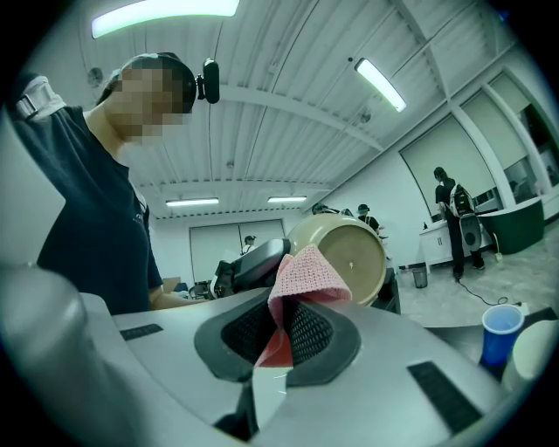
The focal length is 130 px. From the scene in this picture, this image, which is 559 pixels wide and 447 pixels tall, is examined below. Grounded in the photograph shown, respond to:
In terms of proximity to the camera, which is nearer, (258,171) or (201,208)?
(258,171)

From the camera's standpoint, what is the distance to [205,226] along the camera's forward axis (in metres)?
3.939

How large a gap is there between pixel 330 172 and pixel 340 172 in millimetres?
351

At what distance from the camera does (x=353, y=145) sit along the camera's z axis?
8.082 ft

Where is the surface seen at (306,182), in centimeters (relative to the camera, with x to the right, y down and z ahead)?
(74.3, -112.9, 367.2)

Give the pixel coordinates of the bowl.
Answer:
[347, 255]

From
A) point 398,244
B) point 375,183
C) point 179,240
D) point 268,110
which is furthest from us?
point 179,240

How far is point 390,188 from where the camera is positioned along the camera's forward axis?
8.398 feet

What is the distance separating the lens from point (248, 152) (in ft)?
7.270

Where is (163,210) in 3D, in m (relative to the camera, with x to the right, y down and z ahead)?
(-3.273, -0.311, 2.968)

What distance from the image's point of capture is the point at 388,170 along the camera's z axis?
2.551m

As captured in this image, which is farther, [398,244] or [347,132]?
[398,244]

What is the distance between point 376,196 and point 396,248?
136.6 cm

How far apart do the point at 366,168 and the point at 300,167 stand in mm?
1846

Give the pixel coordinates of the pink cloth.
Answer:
(302, 278)

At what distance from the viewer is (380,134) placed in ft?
7.055

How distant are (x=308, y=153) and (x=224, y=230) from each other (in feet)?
11.154

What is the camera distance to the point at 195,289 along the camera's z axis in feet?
8.755

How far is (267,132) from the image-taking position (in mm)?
1884
